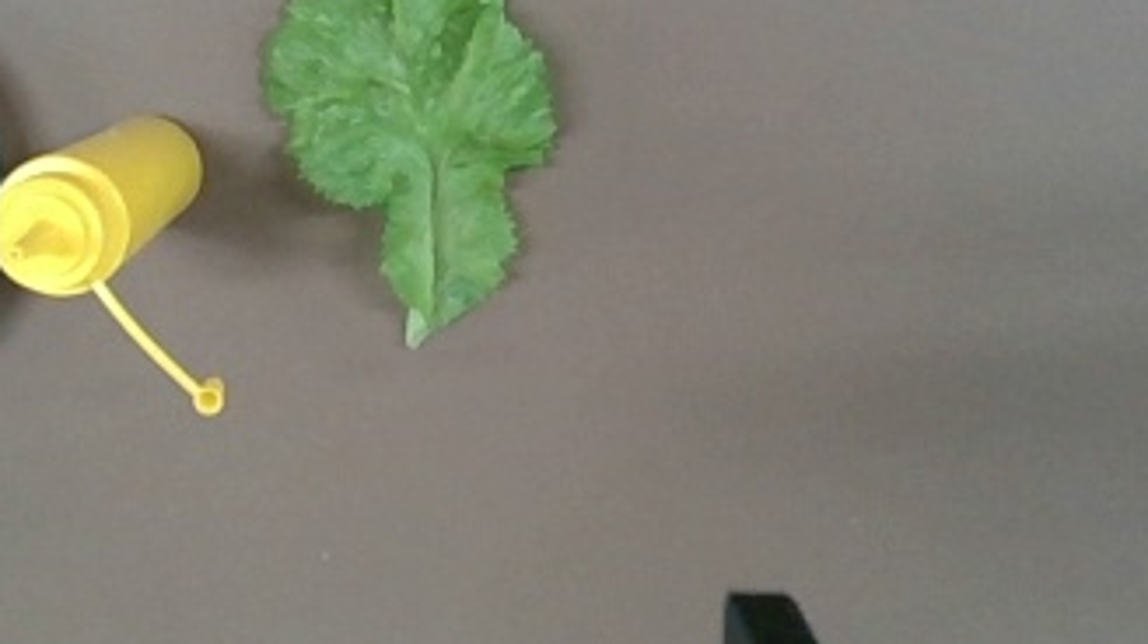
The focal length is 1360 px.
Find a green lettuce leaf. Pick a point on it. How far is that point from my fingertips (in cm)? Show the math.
Where the fingertips would meet: at (339, 624), depth ≈ 16.4 cm
Green lettuce leaf: at (407, 89), depth ≈ 56.6 cm
Forward = object depth - fingertip depth = 56.6 - 16.4 = 40.2 cm
Right of the fingertips ≈ 0.2 cm
Down from the fingertips ≈ -7.7 cm
Straight-line distance = √(forward² + right² + down²) = √(40.2² + 0.2² + (-7.7)²) = 40.9 cm
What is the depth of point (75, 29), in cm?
58.6
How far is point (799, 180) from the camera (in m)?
0.585
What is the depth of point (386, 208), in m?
0.592
